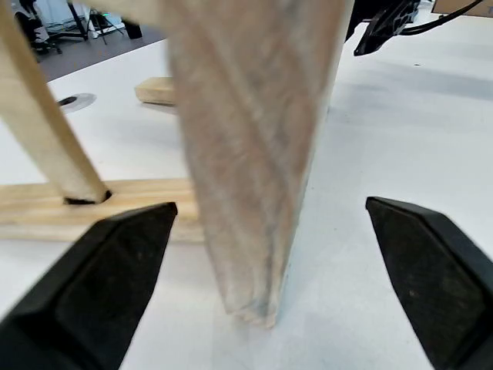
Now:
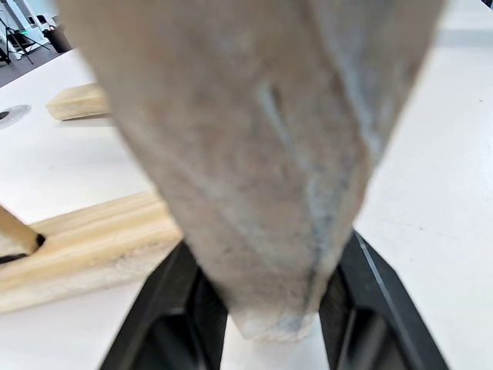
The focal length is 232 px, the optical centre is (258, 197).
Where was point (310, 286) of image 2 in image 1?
on the gripper
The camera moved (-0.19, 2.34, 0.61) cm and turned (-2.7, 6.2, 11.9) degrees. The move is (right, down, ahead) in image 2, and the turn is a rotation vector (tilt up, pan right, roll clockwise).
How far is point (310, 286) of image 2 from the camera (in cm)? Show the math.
Match in image 1: it moves with the camera, so can't triangulate
Estimated depth ≈ 6.2 cm
